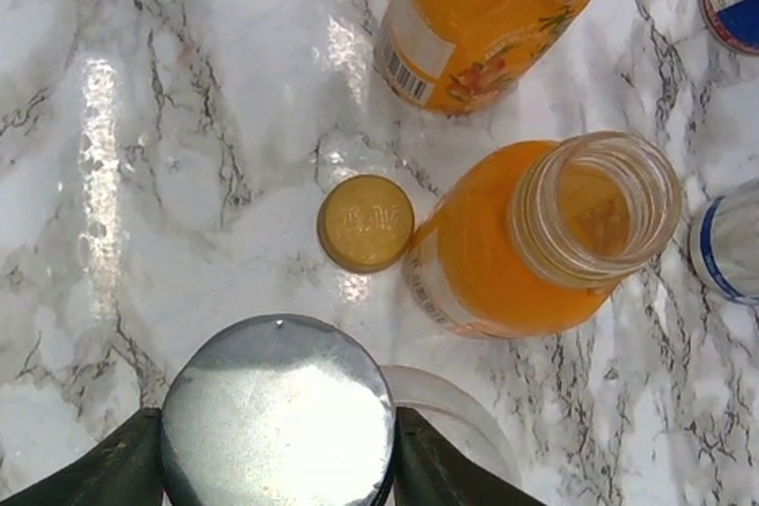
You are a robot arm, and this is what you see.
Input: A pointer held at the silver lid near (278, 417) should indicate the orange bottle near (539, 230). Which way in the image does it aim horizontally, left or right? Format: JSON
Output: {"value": "right"}
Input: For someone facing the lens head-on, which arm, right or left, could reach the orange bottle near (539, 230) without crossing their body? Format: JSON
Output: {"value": "left"}
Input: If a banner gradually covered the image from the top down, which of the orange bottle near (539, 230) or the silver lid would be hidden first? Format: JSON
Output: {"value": "the orange bottle"}
